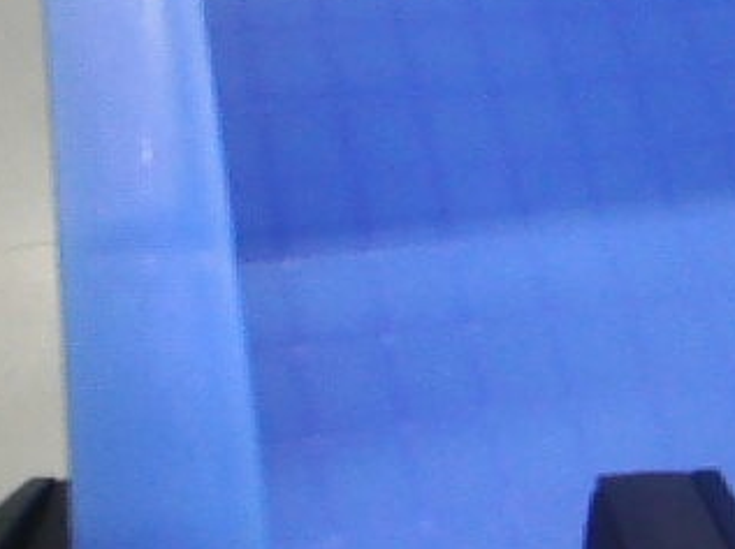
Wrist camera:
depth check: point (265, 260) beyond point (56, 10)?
Yes.

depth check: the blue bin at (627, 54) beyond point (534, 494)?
Yes.

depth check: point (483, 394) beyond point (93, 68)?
Yes.

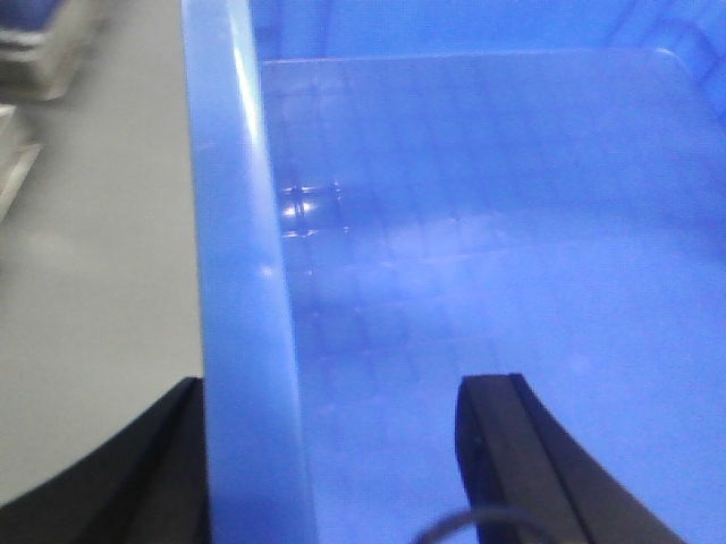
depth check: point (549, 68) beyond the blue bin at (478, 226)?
Yes.

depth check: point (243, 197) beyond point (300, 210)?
No.

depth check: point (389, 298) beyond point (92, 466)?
Yes.

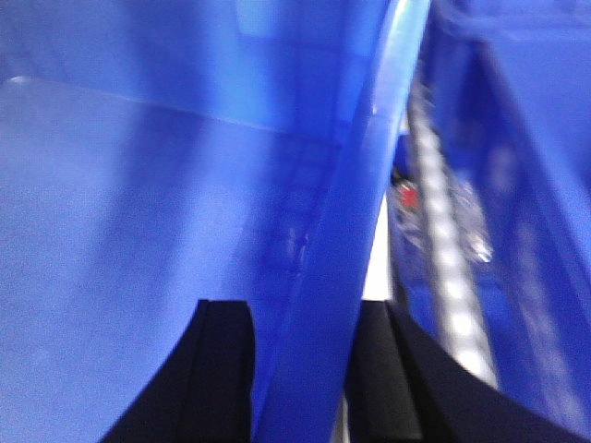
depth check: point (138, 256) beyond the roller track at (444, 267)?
No.

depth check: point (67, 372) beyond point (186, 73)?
No.

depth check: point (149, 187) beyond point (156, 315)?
Yes.

